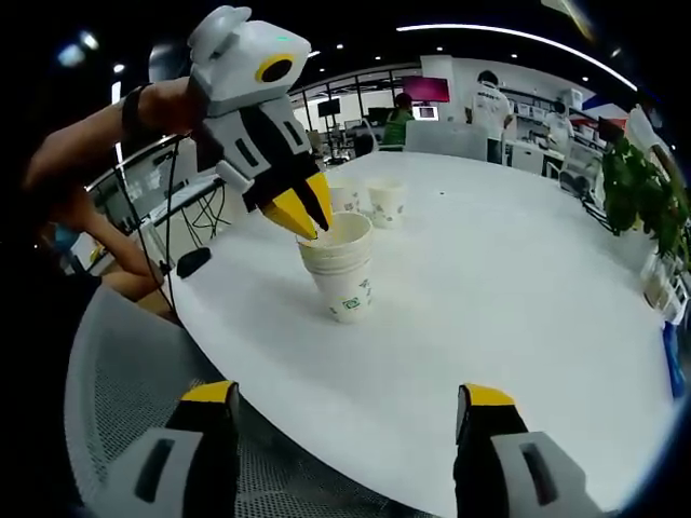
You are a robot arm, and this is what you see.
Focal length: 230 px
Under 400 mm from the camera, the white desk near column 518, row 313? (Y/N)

Y

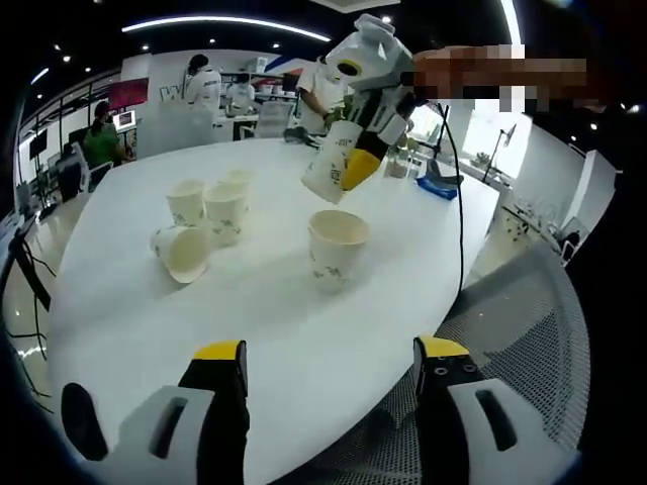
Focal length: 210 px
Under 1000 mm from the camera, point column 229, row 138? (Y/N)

N

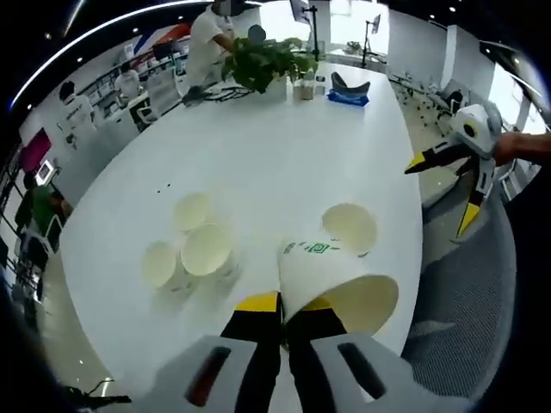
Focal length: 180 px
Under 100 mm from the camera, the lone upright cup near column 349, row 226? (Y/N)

N

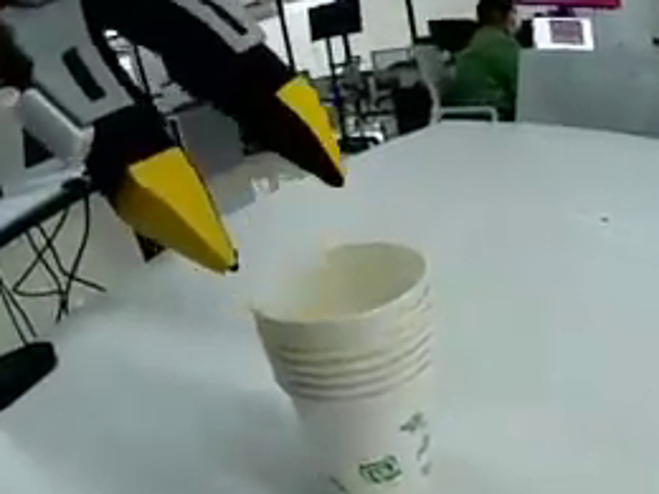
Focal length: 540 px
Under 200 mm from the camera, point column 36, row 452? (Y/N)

N

